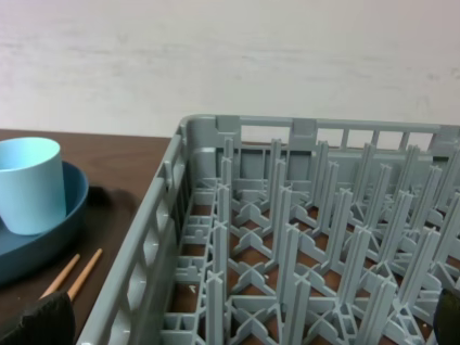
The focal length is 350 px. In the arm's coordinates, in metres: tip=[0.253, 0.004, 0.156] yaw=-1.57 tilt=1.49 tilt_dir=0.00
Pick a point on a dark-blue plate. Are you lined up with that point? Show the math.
Dark-blue plate: pixel (4, 254)
Where the gripper would land, going straight down: below the picture
Error right in the picture ≈ -0.197 m
Error up in the picture ≈ 0.147 m
Picture right, in the arm's axes = (cos(yaw), sin(yaw)) = (cos(-1.57), sin(-1.57)) = (0.001, -1.000)
Picture up, in the arm's axes = (-sin(yaw), cos(yaw)) = (1.000, 0.001)
Move = error right × picture right + error up × picture up = -0.197 × (0.001, -1.000) + 0.147 × (1.000, 0.001) = (0.147, 0.197) m
Target = tip + move = (0.253, 0.004) + (0.147, 0.197) = (0.400, 0.201) m
Length of the move = √(0.147² + 0.197²) = 0.246 m
Lined up (within 0.02 m)? 0.246 ≥ 0.02, so no
